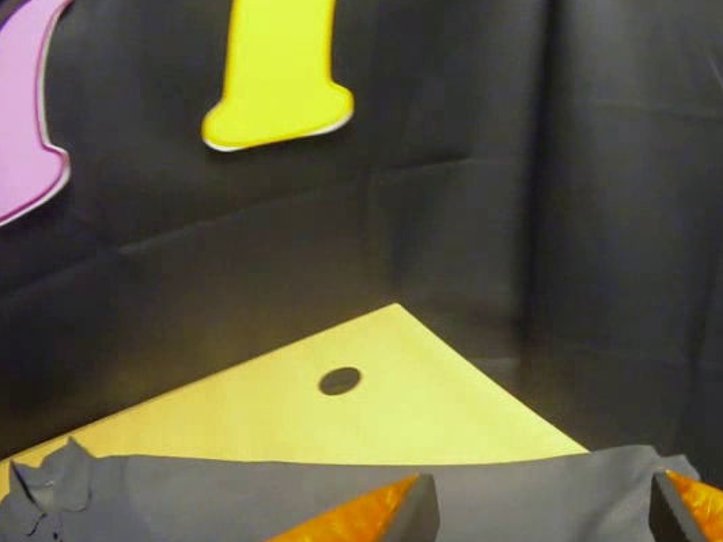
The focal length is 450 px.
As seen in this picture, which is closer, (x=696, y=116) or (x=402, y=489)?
(x=402, y=489)

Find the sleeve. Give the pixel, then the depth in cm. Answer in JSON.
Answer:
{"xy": [532, 523], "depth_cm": 22.9}

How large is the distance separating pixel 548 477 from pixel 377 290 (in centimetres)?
40.2

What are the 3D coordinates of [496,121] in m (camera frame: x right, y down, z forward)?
(0.162, -0.225, 0.524)

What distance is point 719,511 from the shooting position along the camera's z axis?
7.1 centimetres

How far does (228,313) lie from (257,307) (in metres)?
0.04

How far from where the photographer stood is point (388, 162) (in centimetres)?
52.1

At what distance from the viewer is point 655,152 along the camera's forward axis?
1.293 feet

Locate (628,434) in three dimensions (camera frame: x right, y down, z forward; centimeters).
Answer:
(37.8, 28.2, 51.5)

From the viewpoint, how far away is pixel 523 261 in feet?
1.93

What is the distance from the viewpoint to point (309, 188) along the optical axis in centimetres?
50.0

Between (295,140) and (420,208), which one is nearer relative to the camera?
(295,140)

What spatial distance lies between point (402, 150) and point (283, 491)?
43.4 centimetres

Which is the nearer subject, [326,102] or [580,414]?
[326,102]

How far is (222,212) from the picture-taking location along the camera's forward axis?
0.47 metres

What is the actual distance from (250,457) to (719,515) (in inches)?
15.85

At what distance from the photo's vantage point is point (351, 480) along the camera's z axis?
326mm

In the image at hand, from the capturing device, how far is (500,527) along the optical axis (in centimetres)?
23.6
